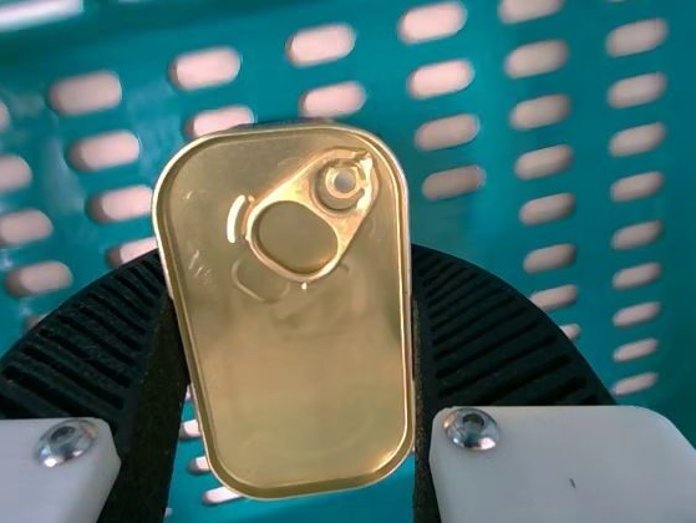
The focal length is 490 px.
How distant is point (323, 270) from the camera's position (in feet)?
0.356

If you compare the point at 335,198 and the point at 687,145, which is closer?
the point at 335,198

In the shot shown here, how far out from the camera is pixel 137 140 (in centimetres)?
14.8

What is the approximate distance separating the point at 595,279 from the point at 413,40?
115mm

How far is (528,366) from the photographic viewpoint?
87 millimetres

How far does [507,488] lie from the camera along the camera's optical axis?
6.2cm

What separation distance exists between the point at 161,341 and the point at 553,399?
74mm

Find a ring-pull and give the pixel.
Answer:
[306, 229]

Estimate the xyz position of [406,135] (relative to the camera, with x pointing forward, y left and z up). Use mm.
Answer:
(159, -19, 42)

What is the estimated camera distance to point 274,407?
0.116 meters

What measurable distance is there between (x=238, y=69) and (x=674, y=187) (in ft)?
0.531

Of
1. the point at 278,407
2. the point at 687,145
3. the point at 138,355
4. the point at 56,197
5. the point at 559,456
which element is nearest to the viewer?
the point at 559,456

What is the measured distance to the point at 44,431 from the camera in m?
0.070

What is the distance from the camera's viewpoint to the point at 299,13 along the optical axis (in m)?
0.141

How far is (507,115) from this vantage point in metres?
0.161

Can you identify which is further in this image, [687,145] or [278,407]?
[687,145]

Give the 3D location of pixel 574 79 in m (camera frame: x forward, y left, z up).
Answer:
(0.160, -0.076, 0.061)

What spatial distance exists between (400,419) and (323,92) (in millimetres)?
98
